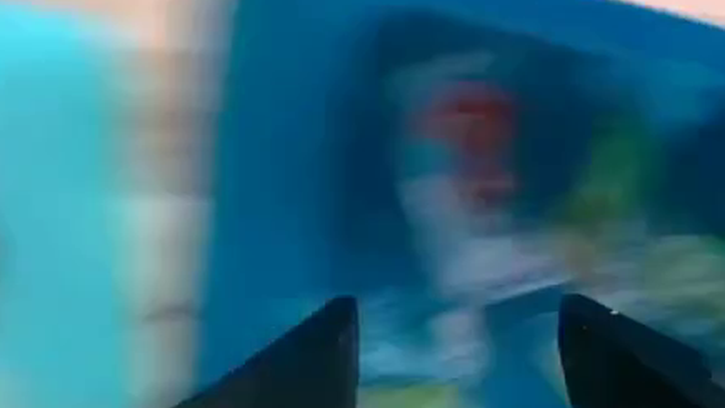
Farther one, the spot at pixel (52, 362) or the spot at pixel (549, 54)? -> spot at pixel (52, 362)
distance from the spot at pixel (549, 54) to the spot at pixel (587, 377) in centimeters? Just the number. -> 10
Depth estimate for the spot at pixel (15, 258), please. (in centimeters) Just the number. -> 24
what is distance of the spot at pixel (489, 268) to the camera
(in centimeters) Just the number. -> 18
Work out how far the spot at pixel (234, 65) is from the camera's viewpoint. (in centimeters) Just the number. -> 18
